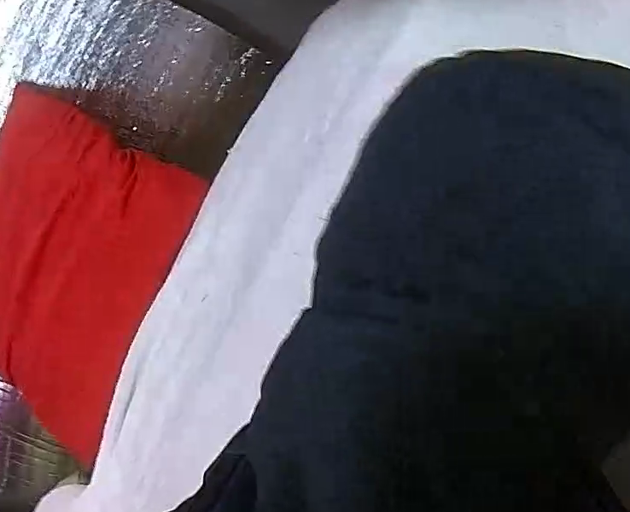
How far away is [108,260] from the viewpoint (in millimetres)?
555

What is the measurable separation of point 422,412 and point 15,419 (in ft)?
3.03

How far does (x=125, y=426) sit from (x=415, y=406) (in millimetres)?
271

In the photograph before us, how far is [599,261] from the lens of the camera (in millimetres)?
99

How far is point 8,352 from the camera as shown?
63.6 cm

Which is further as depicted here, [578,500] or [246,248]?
[246,248]

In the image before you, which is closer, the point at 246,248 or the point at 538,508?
the point at 538,508

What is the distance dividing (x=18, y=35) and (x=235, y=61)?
1.091 ft

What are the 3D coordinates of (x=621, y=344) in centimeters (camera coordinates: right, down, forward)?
(6.1, 1.7, 9.2)

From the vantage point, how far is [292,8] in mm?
750

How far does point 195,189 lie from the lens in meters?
0.57

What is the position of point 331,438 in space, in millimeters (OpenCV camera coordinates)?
(3, 44, 122)

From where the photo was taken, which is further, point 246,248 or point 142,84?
point 142,84

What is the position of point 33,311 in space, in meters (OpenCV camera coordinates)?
(-0.357, 0.059, 0.597)

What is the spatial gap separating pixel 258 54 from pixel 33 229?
1.312 ft

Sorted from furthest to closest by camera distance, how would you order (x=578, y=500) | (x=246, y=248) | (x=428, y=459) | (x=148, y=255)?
(x=148, y=255) → (x=246, y=248) → (x=428, y=459) → (x=578, y=500)

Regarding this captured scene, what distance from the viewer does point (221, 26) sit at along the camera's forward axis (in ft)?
2.38

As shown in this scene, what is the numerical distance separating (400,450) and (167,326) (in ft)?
0.78

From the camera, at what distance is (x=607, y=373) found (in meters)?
0.09

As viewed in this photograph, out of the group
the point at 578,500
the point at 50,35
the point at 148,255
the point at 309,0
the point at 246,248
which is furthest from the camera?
the point at 309,0

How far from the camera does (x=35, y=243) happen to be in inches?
23.50

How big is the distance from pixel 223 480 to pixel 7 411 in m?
0.90

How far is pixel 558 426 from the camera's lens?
0.09m
